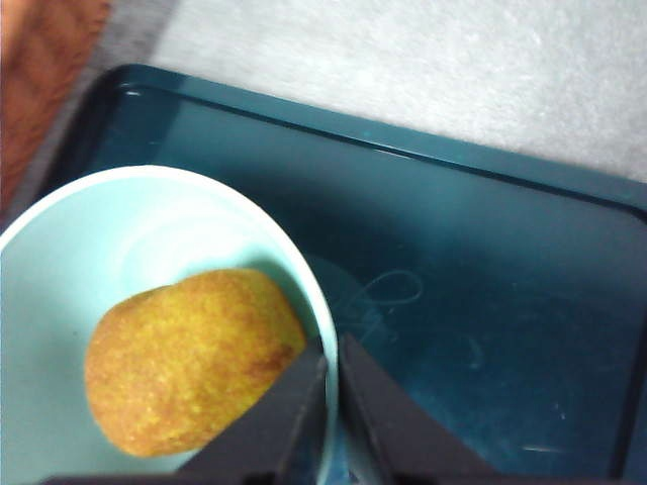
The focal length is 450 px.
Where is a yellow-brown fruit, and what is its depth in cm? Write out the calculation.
Position in the image: (187, 358)
Opposite edges: (87, 398), (301, 326)
Span in the image = sqrt((301 - 87)^2 + (398 - 326)^2) = 226 px
Actual span: about 6.7 cm
Depth = focal length * actual span / span in the image = 450 * 6.7 / 226 = 13.3 cm
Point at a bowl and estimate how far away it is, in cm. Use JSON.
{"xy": [61, 263], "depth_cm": 15.4}
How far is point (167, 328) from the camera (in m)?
0.13
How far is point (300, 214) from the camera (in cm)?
18.9
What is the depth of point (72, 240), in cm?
15.2
